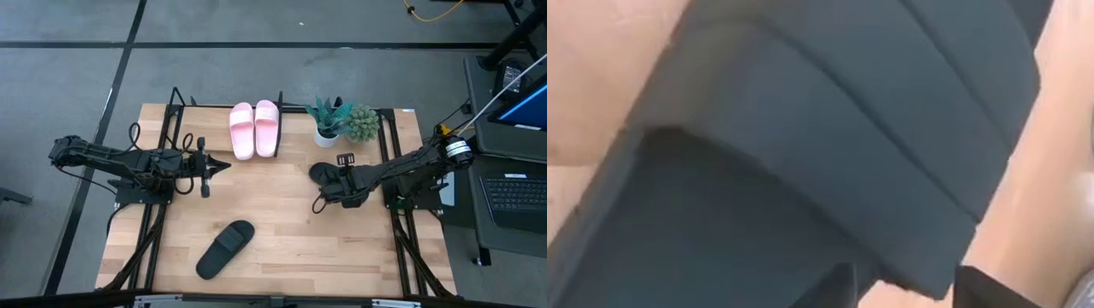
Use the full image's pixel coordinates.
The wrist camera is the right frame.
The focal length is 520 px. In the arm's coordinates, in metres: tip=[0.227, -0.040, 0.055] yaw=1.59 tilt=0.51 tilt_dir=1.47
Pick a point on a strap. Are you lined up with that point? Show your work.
Strap: pixel (858, 77)
Going straight down, the gripper lands at: (869, 262)
Error right in the picture ~ -0.001 m
Error up in the picture ~ 0.044 m
Picture right, in the arm's axes = (cos(yaw), sin(yaw)) = (cos(1.59), sin(1.59)) = (-0.019, 1.000)
Picture up, in the arm's axes = (-sin(yaw), cos(yaw)) = (-1.000, -0.019)
Move = error right * picture right + error up * picture up = -0.001 * (-0.019, 1.000) + 0.044 * (-1.000, -0.019) = (-0.044, -0.002) m
New position = tip + move = (0.227, -0.040) + (-0.044, -0.002) = (0.183, -0.042) m
Length of the move = sqrt((-0.044)**2 + (-0.002)**2) = 0.044 m
Lined up (within 0.02 m)? 0.044 >= 0.02, so no
